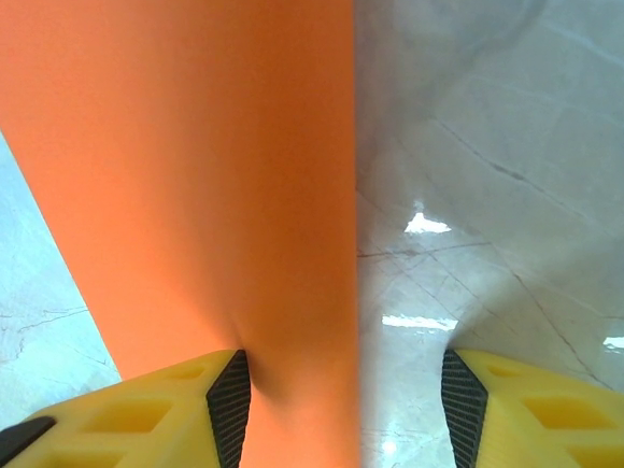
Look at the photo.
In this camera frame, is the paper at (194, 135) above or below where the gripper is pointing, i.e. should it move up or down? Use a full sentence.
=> From the wrist cam's viewpoint, getting the tool on the paper means going up.
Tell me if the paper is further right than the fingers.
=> no
